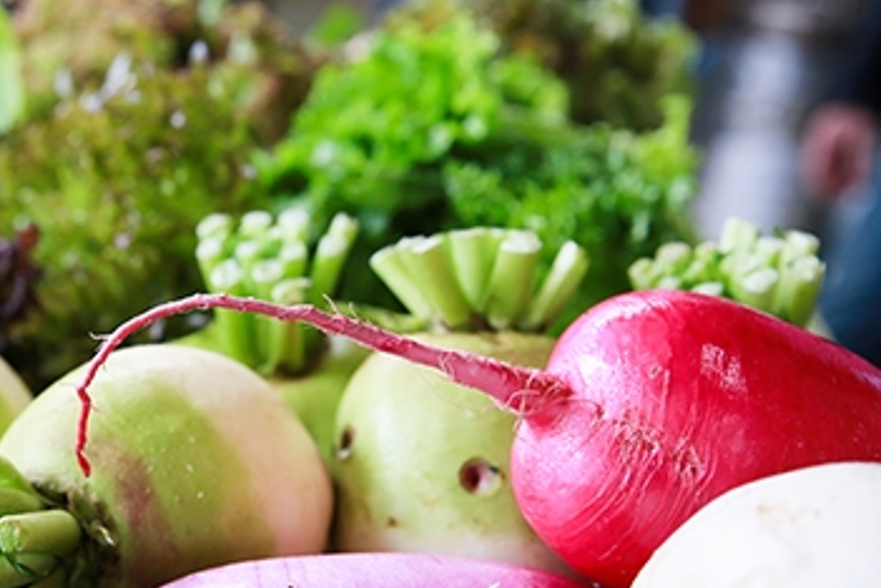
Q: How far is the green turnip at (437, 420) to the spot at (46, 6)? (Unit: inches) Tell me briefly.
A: Estimated: 16 inches.
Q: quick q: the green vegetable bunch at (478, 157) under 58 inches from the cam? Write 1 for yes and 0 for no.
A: 1
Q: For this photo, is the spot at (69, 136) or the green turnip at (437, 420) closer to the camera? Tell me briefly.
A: The green turnip at (437, 420), by the look of it.
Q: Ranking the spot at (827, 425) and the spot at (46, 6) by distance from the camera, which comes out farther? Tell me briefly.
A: The spot at (46, 6), by depth.
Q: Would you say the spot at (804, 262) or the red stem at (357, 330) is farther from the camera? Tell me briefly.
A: It's the spot at (804, 262).
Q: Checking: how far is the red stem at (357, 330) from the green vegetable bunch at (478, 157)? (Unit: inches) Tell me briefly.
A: Approximately 10 inches.
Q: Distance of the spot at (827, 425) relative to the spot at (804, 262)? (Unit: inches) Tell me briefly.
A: Looks like 3 inches.
